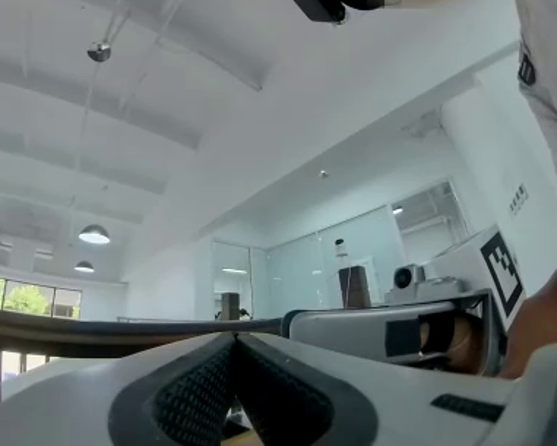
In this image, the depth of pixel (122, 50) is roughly 205.3 centimeters.
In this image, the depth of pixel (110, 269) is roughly 635.7 centimeters.
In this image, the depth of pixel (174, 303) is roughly 390.4 centimeters.
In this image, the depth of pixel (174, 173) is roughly 457.3 centimeters.
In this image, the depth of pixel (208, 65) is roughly 263.7 centimeters.
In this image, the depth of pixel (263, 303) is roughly 494.4 centimeters.
